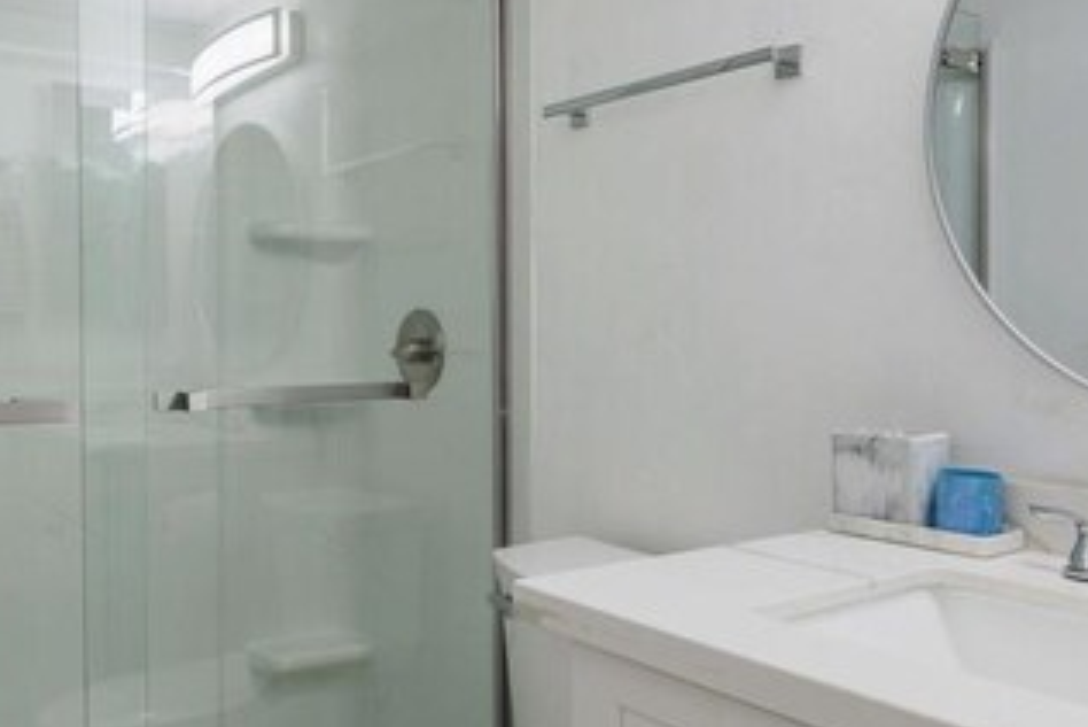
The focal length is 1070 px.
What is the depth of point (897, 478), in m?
1.333
